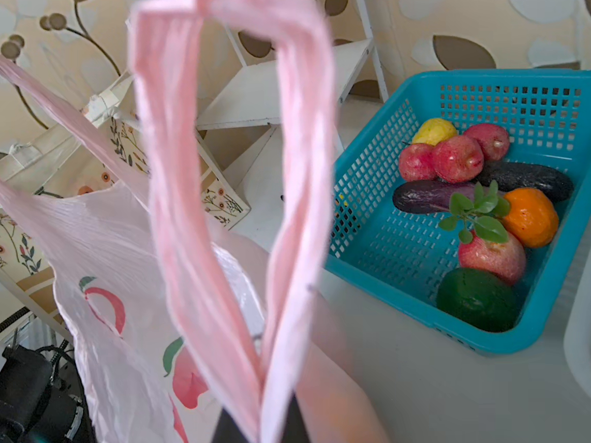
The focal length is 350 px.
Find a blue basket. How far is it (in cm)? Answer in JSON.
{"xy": [562, 112], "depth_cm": 43.1}
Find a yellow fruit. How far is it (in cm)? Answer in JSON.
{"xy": [428, 134], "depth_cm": 52.1}
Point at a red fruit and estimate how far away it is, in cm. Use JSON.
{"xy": [459, 158], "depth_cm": 43.9}
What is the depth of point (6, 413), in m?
0.39
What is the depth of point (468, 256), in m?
0.37
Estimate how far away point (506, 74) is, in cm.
46.3
